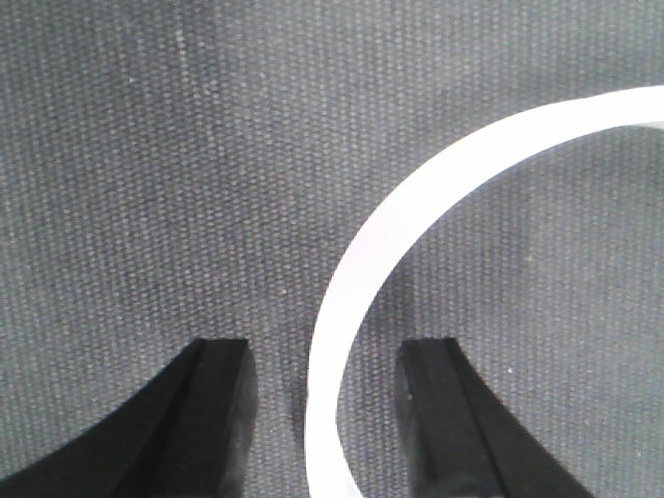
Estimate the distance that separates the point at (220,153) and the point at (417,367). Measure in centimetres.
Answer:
Around 7 centimetres, point to point.
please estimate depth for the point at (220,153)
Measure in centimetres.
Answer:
About 13 centimetres from the camera.
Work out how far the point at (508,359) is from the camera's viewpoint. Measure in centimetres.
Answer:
Depth: 15 centimetres.
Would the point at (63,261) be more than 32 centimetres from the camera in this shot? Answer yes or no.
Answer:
no
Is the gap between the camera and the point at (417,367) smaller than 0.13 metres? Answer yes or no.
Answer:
yes
